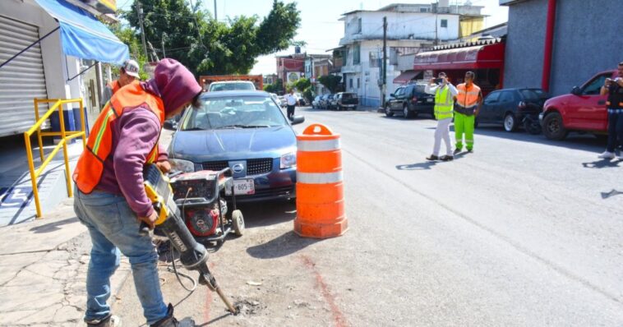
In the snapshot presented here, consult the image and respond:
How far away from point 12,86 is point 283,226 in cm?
585

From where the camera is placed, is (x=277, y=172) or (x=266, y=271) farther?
(x=277, y=172)

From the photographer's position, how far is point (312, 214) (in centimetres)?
516

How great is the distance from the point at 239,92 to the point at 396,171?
10.6ft

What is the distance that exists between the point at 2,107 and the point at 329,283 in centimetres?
695

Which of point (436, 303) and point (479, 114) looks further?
point (479, 114)

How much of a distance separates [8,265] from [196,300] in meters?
1.99

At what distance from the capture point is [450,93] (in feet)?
32.1

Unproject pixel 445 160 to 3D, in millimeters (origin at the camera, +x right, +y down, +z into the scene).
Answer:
(2740, -59, 9852)

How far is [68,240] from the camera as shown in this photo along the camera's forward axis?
5.09 metres

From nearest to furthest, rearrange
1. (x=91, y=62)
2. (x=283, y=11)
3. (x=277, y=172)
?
(x=277, y=172) < (x=91, y=62) < (x=283, y=11)

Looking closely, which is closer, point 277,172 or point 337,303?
point 337,303

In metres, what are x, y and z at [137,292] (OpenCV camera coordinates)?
(-1.07, 0.79, 2.94)

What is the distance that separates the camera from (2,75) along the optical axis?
7.98 metres

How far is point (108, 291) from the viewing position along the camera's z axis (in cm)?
319

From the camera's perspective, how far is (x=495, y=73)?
2670 centimetres

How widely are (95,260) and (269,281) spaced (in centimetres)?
149

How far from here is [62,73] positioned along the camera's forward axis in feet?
30.5

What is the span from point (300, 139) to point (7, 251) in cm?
316

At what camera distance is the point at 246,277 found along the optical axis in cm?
423

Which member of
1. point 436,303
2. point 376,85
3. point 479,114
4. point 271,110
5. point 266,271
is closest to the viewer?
point 436,303

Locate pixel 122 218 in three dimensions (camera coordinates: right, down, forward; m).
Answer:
(-1.10, 0.32, 2.81)

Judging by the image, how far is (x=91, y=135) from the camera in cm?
279
